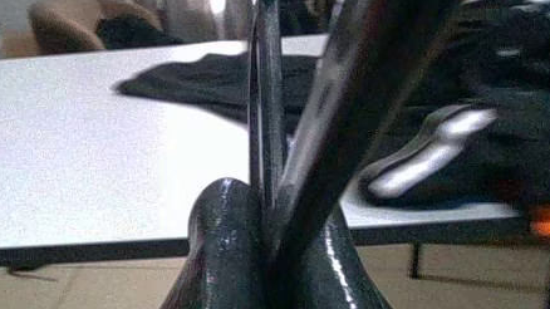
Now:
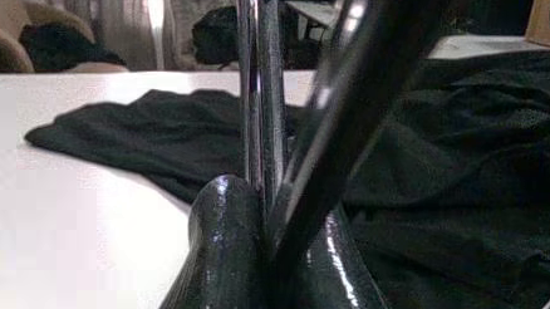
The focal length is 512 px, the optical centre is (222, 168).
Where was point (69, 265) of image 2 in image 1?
[144, 148]
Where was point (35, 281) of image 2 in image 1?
[124, 155]
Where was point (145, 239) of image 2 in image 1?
[191, 135]
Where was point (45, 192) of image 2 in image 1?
[127, 117]
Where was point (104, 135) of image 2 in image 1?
[166, 82]
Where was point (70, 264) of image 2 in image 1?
[144, 148]
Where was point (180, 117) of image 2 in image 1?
[222, 69]
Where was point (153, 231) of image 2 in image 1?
[197, 131]
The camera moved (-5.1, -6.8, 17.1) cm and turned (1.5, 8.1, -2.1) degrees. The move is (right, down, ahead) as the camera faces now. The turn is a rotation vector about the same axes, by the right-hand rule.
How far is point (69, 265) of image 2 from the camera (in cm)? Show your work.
In image 1: (144, 148)
Lens distortion: small
Without the rotation = (144, 148) rotated by (-1.5, -8.1, 2.1) degrees = (68, 157)
Disparity in y = 157 - 265 = -108 px
Pixels from centre = 157 - 168 = -11 px
Depth = (focal length * move down - pixels from centre * move ahead) / disparity = (512 * (-6.8) - (-11) * 17.1) / (-108) = (-3481.6 - (-188.1)) / (-108) = -3293.5 / (-108) = 30.5 cm
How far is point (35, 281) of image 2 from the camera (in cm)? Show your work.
In image 1: (124, 155)
Lens distortion: small
Without the rotation = (124, 155) rotated by (-1.5, -8.1, 2.1) degrees = (47, 163)
Disparity in y = 163 - 281 = -118 px
Pixels from centre = 163 - 168 = -5 px
Depth = (focal length * move down - pixels from centre * move ahead) / disparity = (512 * (-6.8) - (-5) * 17.1) / (-118) = (-3481.6 - (-85.5)) / (-118) = -3396.1 / (-118) = 28.8 cm
